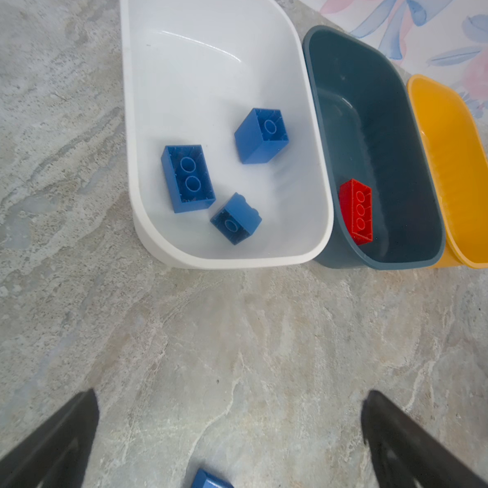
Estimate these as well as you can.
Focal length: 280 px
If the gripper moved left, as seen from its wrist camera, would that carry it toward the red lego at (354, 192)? No
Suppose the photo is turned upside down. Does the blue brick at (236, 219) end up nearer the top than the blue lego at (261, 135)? Yes
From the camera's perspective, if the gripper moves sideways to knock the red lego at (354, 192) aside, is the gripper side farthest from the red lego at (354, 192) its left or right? Left
